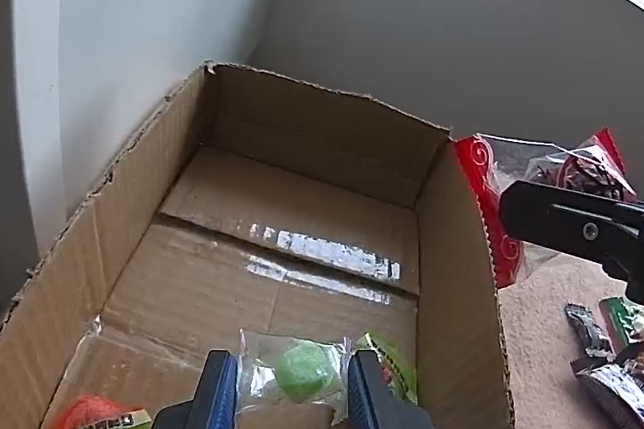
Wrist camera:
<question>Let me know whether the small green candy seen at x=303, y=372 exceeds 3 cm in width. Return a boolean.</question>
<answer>False</answer>
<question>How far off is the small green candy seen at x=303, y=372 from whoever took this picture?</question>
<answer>~12 cm.</answer>
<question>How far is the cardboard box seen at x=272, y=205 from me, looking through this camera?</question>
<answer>~30 cm.</answer>
